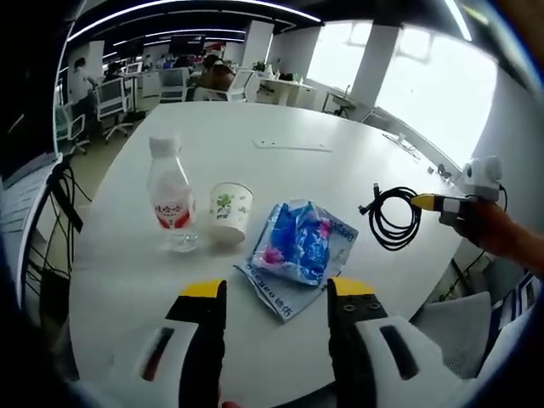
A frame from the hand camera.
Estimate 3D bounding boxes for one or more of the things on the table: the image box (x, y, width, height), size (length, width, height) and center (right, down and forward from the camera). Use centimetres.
1. clear plastic bottle: [147, 137, 51, 115], [5.0, 2.2, 16.9], [-11.3, 0.9, 18.8] cm
2. white paper cup: [210, 182, 43, 63], [7.5, 6.3, 6.1], [-6.5, 2.0, 26.9] cm

